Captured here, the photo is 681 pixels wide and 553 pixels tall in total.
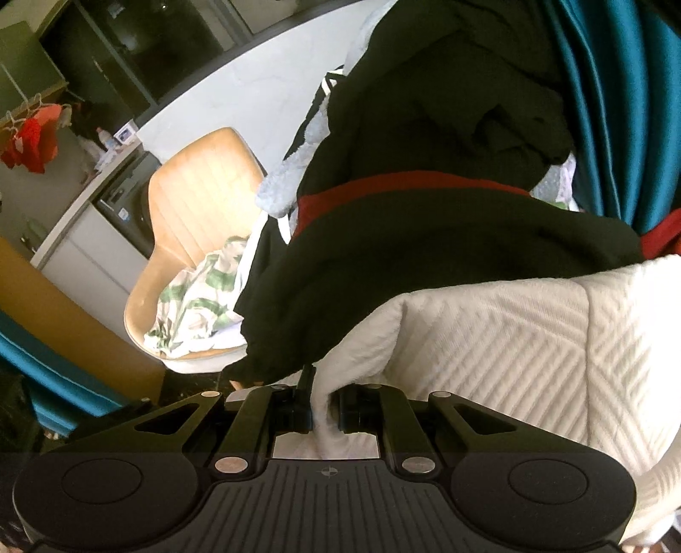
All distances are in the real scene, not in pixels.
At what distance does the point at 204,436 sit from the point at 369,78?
327 mm

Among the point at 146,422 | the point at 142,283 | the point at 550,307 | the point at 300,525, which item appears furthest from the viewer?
the point at 142,283

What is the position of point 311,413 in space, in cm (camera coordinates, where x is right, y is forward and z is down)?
(-0.4, 9.5, 3.7)

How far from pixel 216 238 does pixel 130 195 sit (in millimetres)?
883

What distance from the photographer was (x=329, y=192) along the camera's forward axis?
0.284 meters

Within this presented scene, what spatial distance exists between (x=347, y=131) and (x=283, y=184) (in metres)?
0.138

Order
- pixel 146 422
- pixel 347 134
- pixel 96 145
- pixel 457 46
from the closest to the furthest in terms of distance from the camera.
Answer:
pixel 146 422 → pixel 457 46 → pixel 347 134 → pixel 96 145

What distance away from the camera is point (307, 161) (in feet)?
1.187

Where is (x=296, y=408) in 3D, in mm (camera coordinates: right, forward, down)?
(-9, 94, 34)

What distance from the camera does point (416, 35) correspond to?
0.682ft

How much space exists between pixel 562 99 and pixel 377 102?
17.6cm

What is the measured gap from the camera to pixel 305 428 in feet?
0.308

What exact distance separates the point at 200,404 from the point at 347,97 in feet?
1.047

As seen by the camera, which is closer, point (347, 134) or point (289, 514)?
point (289, 514)

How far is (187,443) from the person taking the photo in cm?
6.0

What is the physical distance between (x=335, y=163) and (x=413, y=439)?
27.9cm

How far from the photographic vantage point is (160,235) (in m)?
0.931

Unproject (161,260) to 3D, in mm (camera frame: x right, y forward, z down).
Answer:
(-532, 934, -122)

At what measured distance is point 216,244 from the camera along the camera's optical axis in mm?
921

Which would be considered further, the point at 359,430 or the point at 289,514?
the point at 359,430

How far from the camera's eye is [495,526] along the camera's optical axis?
0.121 ft

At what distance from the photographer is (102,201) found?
122.7cm

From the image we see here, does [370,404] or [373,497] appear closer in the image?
[373,497]
